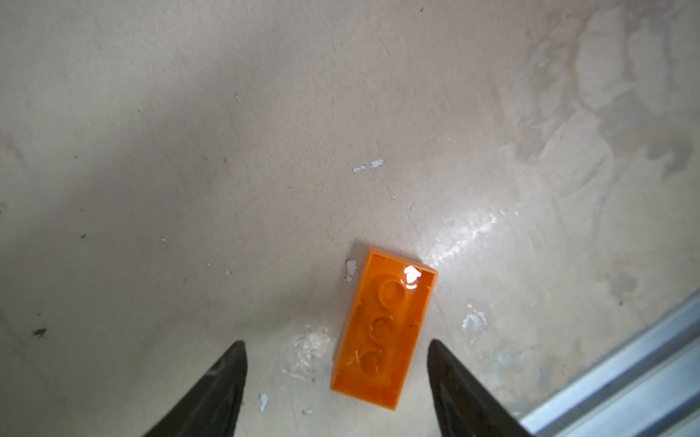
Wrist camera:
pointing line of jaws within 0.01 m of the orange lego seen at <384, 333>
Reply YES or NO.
NO

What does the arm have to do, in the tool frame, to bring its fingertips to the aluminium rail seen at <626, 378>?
Right by 14 cm, down by 4 cm and forward by 1 cm

